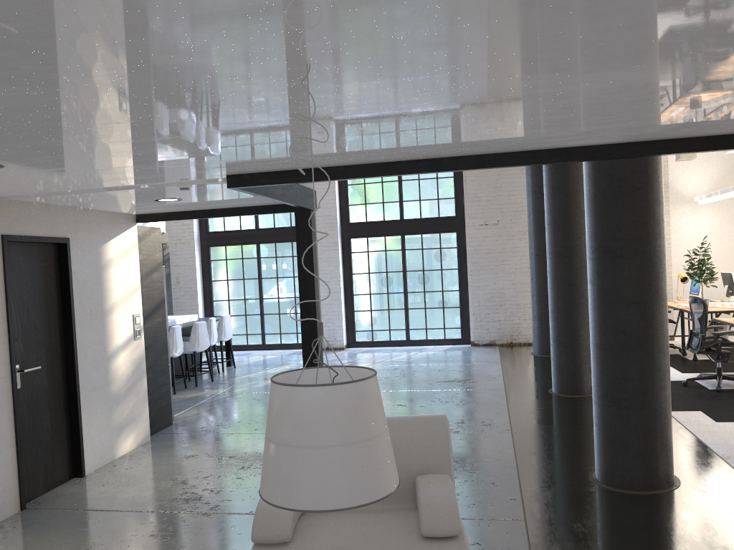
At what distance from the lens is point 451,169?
380cm

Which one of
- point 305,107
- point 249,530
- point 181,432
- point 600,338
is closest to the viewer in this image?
point 305,107

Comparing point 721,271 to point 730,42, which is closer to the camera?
point 730,42

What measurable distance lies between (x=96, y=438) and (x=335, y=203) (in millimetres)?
7700

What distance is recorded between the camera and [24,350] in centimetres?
483

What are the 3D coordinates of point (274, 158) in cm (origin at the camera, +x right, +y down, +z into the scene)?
(-52, -70, 355)

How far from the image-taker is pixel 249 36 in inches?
66.0

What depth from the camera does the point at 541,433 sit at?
19.5ft

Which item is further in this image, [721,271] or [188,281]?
[188,281]

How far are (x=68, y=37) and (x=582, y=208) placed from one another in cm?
661

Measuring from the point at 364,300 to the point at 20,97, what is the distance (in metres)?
10.7

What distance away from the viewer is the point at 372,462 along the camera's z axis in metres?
1.83

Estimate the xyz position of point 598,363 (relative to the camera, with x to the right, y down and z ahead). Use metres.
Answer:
(1.66, 0.56, 4.54)

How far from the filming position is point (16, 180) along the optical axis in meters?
3.82

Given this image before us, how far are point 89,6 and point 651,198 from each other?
3872mm

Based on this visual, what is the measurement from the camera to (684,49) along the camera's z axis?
6.48ft

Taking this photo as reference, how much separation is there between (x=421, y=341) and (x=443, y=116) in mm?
10018

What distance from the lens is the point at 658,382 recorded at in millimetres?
4374

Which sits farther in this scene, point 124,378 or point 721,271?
point 721,271

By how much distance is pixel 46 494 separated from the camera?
4.97 meters

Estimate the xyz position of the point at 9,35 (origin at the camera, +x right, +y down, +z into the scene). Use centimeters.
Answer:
(-89, -62, 158)

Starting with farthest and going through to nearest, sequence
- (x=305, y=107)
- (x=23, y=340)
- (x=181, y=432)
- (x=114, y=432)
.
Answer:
(x=181, y=432)
(x=114, y=432)
(x=23, y=340)
(x=305, y=107)

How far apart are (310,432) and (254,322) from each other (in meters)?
11.6
